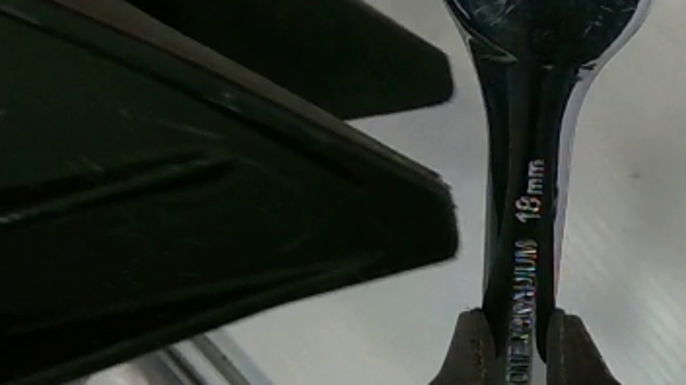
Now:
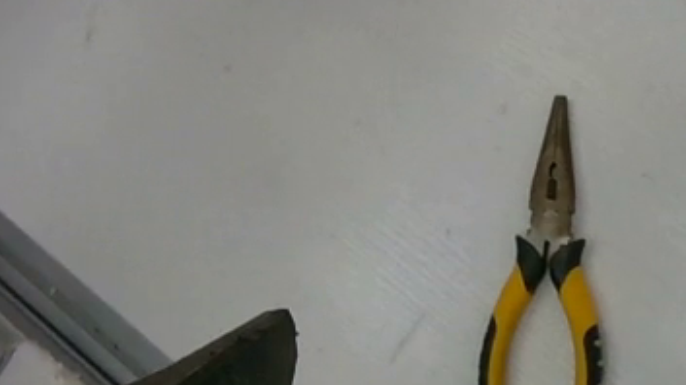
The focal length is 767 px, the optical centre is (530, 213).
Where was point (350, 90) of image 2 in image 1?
[634, 121]
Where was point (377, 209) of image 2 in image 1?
[646, 310]
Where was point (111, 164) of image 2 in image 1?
hidden
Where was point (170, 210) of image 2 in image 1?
hidden
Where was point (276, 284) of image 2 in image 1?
hidden
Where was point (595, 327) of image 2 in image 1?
out of view
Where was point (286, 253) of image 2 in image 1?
hidden
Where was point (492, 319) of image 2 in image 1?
out of view
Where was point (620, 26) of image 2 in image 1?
out of view
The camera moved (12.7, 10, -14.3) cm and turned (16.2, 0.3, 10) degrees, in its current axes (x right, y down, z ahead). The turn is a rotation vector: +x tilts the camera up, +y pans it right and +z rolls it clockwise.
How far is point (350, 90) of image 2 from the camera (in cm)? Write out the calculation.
Match in image 1: (634, 121)
Lens distortion: small
Without the rotation = (634, 121) rotated by (-16.2, -0.3, -10) degrees = (632, 322)
Shift in x = 632 - 350 = 282 px
Pixels from centre = 632 - 530 = 102 px
Depth = (focal length × move right - pixels from centre × move ahead) / shift = (767 × 12.7 - 102 × (-14.3)) / 282 = (9740.9 - (-1458.6)) / 282 = 11199.5 / 282 = 39.7 cm
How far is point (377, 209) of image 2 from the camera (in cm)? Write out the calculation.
Match in image 1: (646, 310)
Lens distortion: small
Without the rotation = (646, 310) rotated by (-16.2, -0.3, -10) degrees = (687, 520)
Shift in y = 520 - 209 = 311 px
Pixels from centre = 520 - 213 = 307 px
Depth = (focal length × move down - pixels from centre × move ahead) / shift = (767 × 10 - 307 × (-14.3)) / 311 = (7670 - (-4390.1)) / 311 = 12060.1 / 311 = 38.8 cm
